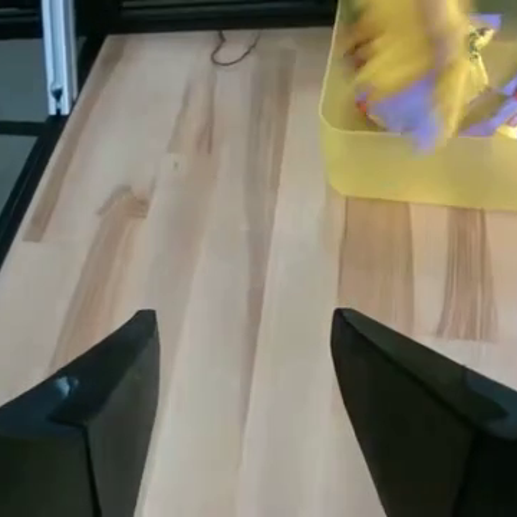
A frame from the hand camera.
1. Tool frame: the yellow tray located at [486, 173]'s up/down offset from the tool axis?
up by 0.7 cm
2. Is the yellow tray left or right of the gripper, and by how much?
right by 14.3 cm
